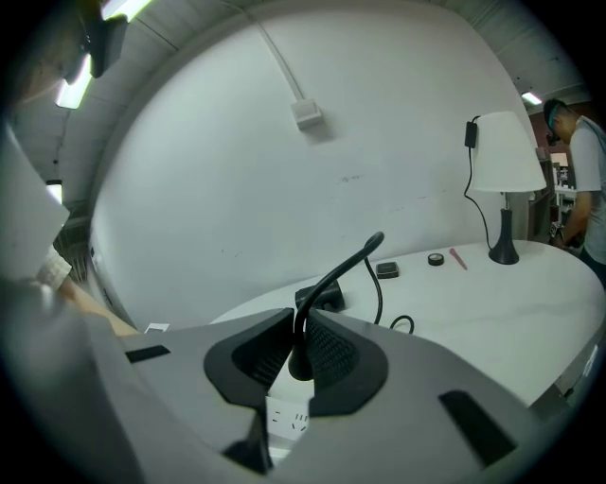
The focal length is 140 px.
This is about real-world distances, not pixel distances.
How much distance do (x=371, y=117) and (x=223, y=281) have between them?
0.91m

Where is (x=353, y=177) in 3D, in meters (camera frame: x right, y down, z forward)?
(0.169, -0.213, 0.445)

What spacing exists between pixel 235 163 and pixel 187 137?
0.34 m

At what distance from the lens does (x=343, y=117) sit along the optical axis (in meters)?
0.40

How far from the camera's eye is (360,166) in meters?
0.43

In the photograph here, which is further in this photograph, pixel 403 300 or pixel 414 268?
pixel 414 268

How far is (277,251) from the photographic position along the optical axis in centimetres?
54.1

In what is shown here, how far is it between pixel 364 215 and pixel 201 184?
0.67 metres

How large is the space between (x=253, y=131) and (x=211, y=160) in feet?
0.69

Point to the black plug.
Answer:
(299, 368)

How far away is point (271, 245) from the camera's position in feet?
1.76

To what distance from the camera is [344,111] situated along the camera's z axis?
0.39 metres

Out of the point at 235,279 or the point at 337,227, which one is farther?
the point at 235,279

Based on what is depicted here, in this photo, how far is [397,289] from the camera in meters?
0.32

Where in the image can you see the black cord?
[340, 269]

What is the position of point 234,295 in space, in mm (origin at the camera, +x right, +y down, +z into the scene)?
(-333, 267, 626)

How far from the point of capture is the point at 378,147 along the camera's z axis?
408mm

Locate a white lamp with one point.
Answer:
(507, 161)

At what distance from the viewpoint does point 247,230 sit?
536 millimetres

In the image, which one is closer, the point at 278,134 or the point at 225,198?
the point at 278,134
